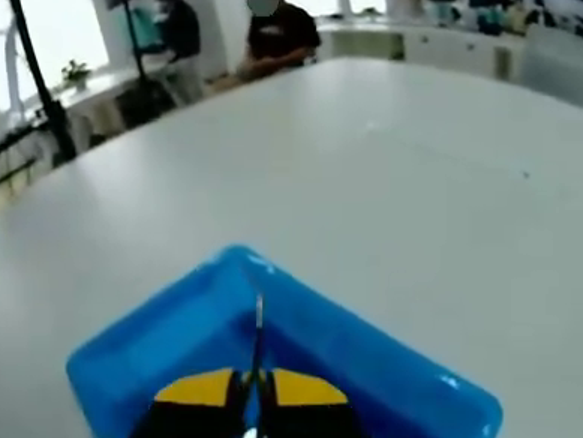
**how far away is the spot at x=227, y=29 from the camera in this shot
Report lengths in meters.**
Estimated at 3.383 meters.

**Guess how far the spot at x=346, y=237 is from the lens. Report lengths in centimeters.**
Roughly 26.2 centimeters from the viewpoint.

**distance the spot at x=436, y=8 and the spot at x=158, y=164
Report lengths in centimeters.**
I get 519.5 centimeters.

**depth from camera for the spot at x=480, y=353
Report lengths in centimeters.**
The camera is 16.1 centimeters from the spot at x=480, y=353.

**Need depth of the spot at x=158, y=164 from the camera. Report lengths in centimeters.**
43.9 centimeters, roughly.

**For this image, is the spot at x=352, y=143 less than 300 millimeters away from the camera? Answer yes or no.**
No.

